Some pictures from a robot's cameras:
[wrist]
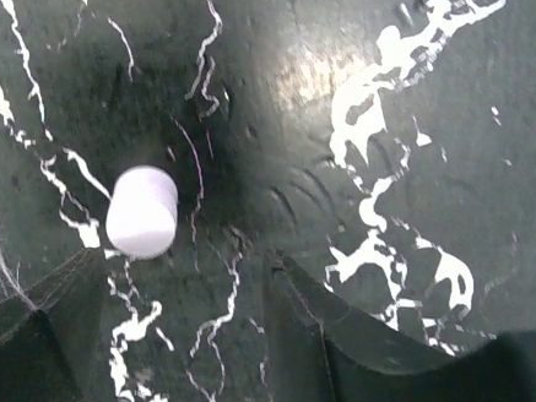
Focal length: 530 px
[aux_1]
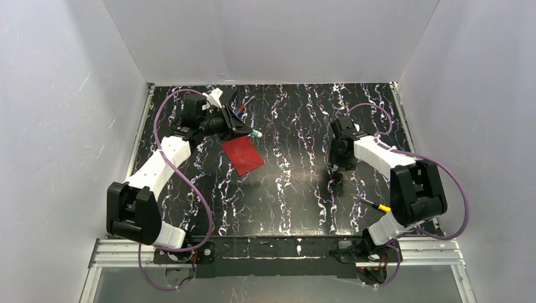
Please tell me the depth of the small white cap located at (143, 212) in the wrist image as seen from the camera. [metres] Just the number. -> 0.147
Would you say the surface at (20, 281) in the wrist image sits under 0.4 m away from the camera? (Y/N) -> Y.
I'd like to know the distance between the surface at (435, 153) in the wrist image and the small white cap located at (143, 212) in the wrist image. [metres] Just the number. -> 0.092
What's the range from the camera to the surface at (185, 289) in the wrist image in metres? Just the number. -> 0.185
